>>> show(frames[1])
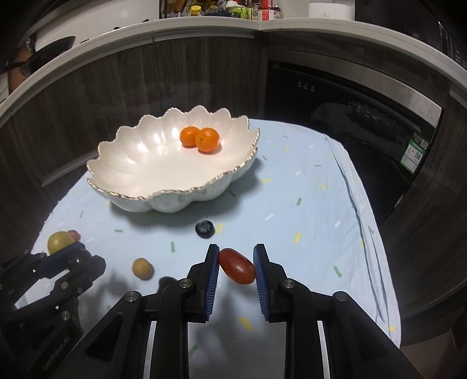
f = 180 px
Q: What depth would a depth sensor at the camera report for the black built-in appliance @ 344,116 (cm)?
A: 37.5 cm
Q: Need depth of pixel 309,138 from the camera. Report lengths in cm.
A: 38.3 cm
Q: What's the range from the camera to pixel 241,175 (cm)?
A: 23.6 cm
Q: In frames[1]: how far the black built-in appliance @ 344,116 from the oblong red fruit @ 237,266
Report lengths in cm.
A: 47.3 cm
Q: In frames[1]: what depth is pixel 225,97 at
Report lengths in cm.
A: 60.3 cm
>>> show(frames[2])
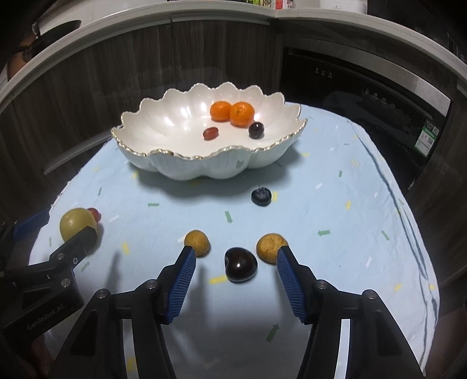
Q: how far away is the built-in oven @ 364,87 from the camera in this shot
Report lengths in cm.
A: 31.8 cm
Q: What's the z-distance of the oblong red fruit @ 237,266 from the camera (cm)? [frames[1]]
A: 11.0 cm
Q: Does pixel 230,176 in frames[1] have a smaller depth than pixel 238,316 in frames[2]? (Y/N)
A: N
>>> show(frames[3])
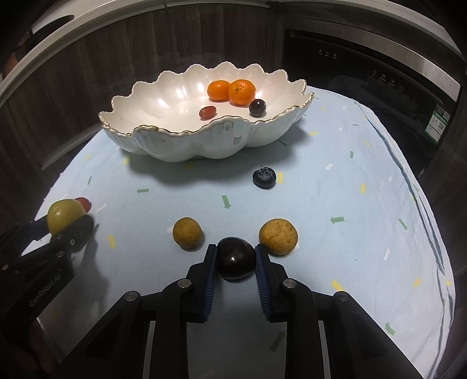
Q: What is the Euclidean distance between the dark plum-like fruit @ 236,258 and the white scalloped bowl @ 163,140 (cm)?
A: 10.3 cm
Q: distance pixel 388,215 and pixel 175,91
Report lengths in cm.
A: 38.3 cm
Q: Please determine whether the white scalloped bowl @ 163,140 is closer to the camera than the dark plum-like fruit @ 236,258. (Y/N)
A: N
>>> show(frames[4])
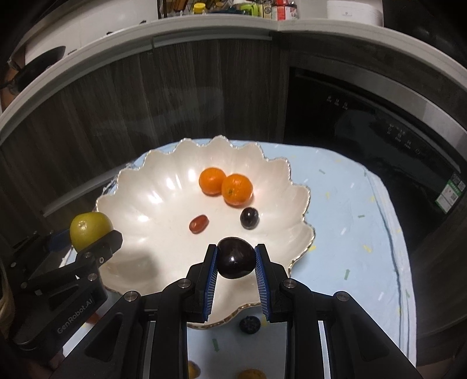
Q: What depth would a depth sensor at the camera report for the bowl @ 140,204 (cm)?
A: 26.3 cm
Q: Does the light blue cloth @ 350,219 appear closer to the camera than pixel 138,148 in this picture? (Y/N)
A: Y
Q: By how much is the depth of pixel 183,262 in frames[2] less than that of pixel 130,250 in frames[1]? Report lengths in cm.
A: 9.7 cm
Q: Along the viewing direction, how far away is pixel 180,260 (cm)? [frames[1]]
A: 18.7 cm
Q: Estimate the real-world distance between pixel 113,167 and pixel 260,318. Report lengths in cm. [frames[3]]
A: 23.9 cm
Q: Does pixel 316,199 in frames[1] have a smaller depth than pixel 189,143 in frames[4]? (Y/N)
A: Y
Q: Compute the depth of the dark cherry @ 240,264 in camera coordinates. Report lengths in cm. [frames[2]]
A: 13.2 cm
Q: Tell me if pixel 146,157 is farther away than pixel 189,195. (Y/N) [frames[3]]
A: Y
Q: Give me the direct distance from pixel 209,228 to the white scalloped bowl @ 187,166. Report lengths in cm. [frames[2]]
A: 6.5 cm
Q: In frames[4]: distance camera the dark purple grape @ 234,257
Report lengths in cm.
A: 10.6 cm
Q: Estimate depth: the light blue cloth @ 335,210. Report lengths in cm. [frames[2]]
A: 19.1 cm
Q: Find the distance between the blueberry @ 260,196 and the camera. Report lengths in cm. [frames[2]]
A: 19.3 cm
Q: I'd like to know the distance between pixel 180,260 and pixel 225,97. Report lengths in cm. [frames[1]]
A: 62.1 cm
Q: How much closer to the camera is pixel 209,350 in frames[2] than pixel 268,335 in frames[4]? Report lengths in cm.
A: 5.3 cm
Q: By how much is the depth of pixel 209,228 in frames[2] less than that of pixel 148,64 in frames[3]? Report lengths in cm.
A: 19.7 cm
